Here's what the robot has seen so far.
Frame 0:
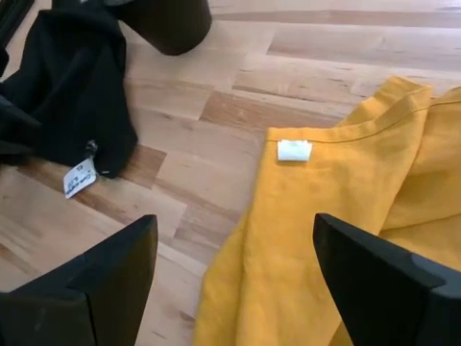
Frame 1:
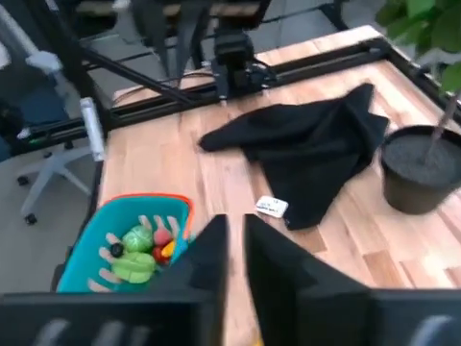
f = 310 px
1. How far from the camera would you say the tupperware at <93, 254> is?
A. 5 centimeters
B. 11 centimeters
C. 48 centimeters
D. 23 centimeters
C. 48 centimeters
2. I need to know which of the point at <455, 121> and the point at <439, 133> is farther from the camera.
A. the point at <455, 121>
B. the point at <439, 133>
A. the point at <455, 121>
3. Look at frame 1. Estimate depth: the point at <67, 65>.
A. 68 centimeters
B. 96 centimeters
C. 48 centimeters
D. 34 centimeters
A. 68 centimeters
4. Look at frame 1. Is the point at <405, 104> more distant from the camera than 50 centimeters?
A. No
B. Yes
B. Yes
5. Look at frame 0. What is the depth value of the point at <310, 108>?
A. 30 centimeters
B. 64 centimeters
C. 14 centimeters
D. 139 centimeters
A. 30 centimeters
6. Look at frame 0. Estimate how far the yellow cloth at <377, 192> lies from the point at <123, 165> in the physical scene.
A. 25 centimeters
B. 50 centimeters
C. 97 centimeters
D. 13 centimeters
A. 25 centimeters
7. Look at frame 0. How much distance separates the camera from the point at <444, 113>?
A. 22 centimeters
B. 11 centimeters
A. 22 centimeters
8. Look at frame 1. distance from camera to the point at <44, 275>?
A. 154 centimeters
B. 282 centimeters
A. 154 centimeters
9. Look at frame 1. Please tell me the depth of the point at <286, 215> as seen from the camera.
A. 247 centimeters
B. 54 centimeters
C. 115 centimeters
B. 54 centimeters
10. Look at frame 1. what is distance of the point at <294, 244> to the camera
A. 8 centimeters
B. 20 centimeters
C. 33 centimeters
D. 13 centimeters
A. 8 centimeters
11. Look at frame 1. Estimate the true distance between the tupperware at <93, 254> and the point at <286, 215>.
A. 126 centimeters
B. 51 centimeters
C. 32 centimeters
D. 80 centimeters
C. 32 centimeters
